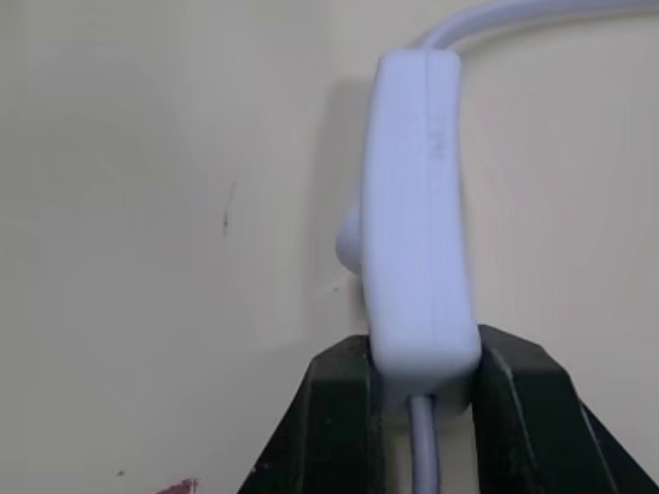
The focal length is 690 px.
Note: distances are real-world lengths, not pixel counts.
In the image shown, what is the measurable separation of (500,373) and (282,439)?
2.6 centimetres

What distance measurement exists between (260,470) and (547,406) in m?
0.031

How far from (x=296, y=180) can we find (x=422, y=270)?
4.7cm

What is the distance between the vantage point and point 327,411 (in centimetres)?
7.2

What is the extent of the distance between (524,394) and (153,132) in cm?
8.9

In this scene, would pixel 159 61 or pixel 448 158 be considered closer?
pixel 448 158

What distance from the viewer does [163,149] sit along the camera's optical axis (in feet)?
0.427

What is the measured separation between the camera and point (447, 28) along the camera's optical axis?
0.147 metres

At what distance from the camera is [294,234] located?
123 mm

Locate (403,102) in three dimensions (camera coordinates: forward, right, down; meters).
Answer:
(0.102, 0.011, -0.021)

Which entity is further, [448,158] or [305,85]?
[305,85]

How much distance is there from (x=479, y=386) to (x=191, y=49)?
95mm

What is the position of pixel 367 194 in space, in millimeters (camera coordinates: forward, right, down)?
(95, 5, -7)

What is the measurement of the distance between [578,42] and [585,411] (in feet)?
0.334

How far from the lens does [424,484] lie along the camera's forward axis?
0.264 ft

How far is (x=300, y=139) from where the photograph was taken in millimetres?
133

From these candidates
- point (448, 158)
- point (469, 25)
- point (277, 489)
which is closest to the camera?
point (277, 489)

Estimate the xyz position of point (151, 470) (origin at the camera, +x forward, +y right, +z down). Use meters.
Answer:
(0.102, -0.027, 0.034)

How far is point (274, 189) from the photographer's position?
0.128m

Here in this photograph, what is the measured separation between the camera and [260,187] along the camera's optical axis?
0.419 ft

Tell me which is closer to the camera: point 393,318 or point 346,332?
point 393,318

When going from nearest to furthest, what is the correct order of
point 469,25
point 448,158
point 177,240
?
point 448,158
point 177,240
point 469,25

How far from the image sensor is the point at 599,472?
6.4cm
